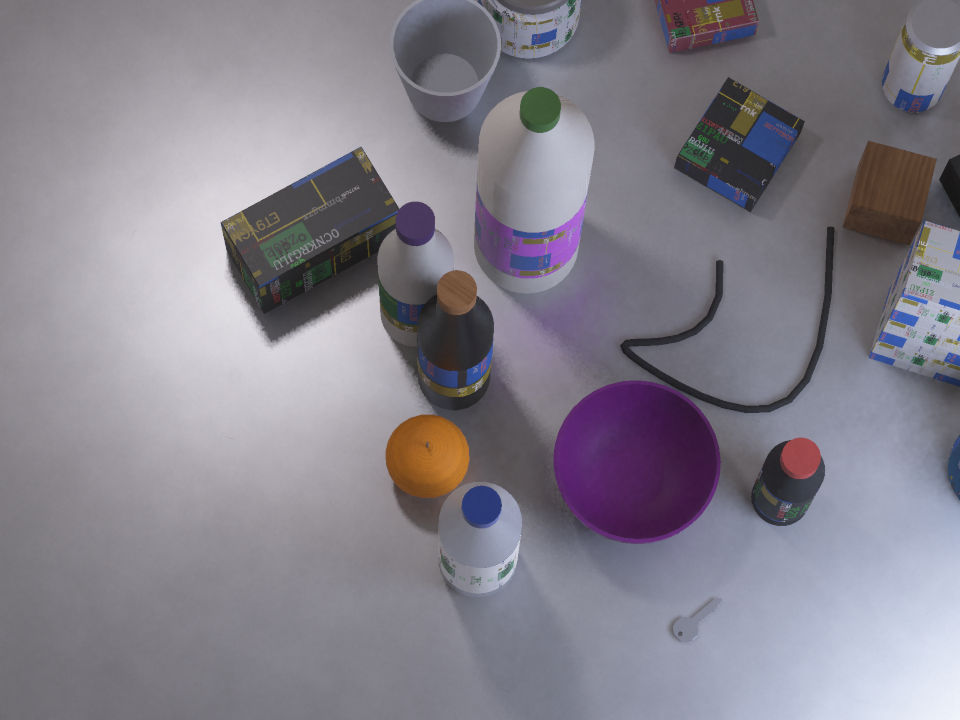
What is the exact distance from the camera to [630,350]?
232.9 cm

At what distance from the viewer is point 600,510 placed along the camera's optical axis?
2.287 meters

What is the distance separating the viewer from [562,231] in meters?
2.217

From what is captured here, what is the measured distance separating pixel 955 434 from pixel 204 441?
2.025 ft

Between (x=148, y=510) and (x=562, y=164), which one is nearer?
(x=562, y=164)

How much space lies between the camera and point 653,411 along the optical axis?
2297 millimetres

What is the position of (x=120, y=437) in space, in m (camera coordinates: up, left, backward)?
(-0.063, 0.294, -2.306)

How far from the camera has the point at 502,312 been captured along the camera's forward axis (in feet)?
7.685

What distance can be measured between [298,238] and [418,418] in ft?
0.577

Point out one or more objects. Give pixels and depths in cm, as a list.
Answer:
- box [310, 229]: 228.3 cm
- bowl [636, 462]: 230.4 cm

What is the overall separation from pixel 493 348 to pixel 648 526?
198mm

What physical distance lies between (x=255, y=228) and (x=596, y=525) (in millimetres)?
365

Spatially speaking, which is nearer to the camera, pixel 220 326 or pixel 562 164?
pixel 562 164

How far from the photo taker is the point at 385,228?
2310mm

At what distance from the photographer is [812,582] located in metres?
2.282

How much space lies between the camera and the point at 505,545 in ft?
7.041

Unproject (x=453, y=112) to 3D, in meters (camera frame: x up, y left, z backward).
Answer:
(0.207, 0.022, -2.357)

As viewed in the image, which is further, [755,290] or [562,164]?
[755,290]
